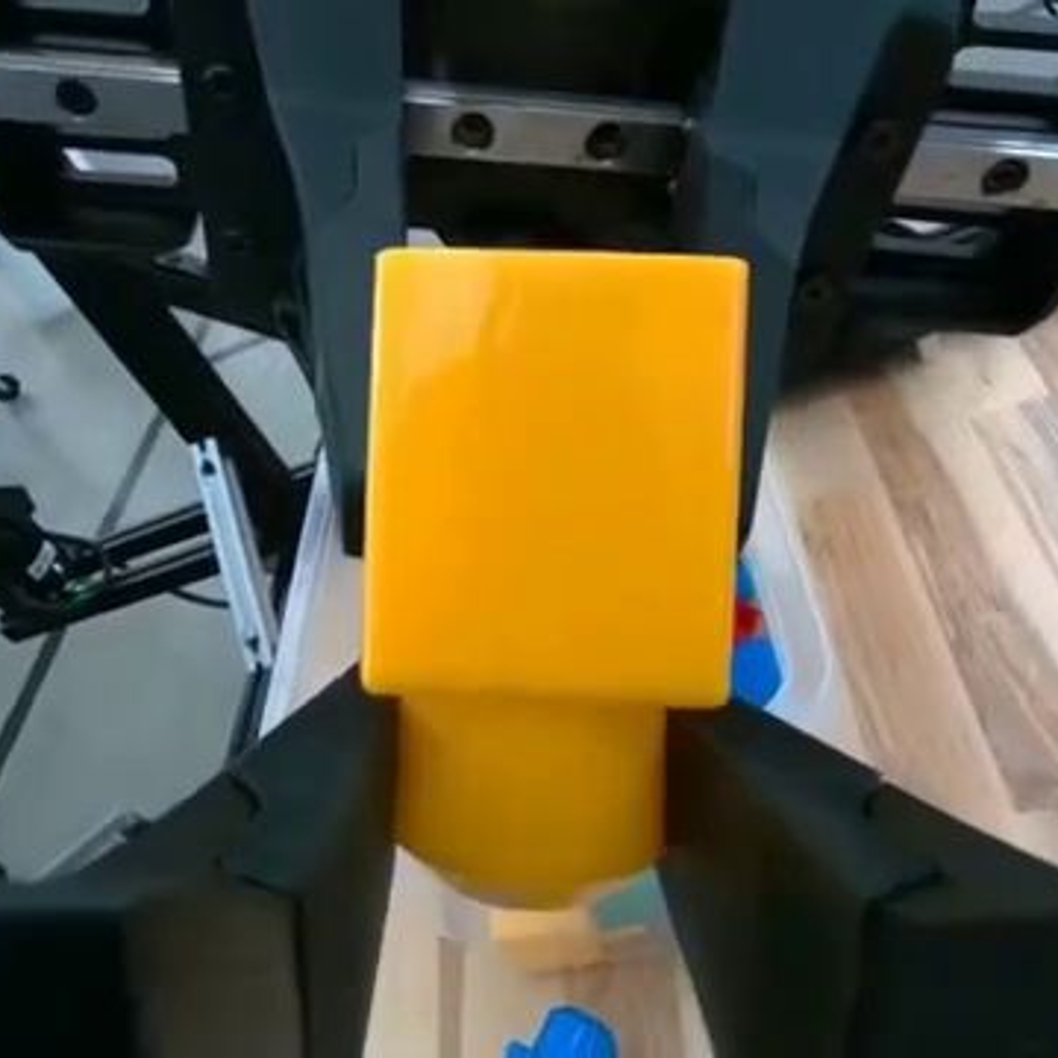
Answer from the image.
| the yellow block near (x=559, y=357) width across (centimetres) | 3.3 |
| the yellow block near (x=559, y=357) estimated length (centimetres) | 6.2 |
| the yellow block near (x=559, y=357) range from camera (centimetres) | 8.4 |
